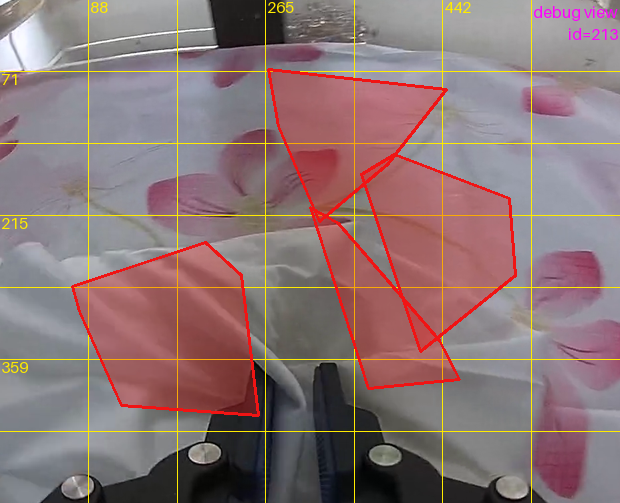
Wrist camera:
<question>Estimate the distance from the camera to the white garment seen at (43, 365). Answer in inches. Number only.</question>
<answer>4.1</answer>
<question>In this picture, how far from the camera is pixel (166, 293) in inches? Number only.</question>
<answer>4.6</answer>
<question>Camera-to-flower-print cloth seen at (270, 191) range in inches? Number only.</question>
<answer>7.3</answer>
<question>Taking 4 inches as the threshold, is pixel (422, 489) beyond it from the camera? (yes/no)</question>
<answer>no</answer>
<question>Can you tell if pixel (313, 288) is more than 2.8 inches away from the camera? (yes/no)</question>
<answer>yes</answer>
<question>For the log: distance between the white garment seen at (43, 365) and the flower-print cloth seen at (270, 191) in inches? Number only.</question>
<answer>4.8</answer>
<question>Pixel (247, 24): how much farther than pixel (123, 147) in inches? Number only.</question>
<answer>4.4</answer>
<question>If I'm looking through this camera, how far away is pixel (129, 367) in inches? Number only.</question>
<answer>4.2</answer>
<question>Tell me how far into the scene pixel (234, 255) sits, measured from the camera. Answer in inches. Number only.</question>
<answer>5.3</answer>
